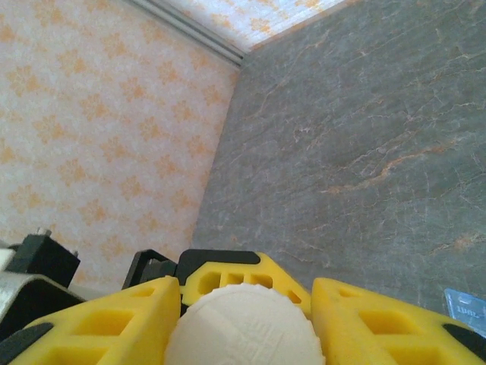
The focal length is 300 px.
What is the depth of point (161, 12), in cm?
66.3
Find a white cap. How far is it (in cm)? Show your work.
Position in the image: (244, 323)
Opposite edges: (178, 324), (310, 324)
Size in the image = 310 - 178 = 132 px
True size ≈ 3.4 cm
Depth = focal length × true size / size in the image = 300 × 3.4 / 132 = 7.7 cm
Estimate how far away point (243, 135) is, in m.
0.65
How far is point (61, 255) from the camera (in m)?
0.11
